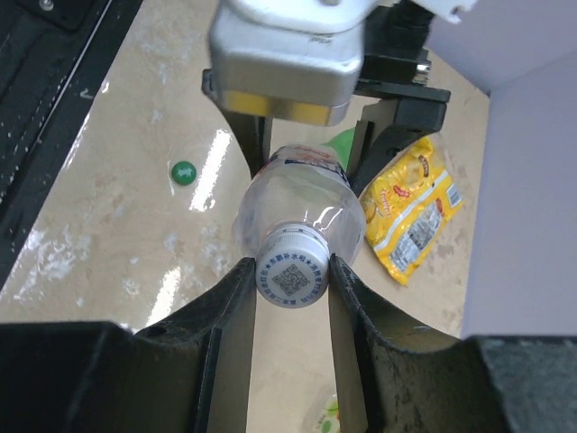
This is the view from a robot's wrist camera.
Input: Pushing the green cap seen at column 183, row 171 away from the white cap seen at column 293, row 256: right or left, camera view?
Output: left
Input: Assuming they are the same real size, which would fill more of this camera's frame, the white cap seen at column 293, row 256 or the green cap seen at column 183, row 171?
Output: the white cap
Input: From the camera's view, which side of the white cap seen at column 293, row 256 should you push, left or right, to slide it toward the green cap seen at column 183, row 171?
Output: right
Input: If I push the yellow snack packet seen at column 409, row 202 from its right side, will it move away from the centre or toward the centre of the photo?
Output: toward the centre
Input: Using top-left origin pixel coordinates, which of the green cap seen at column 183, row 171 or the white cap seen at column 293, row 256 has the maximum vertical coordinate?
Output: the white cap
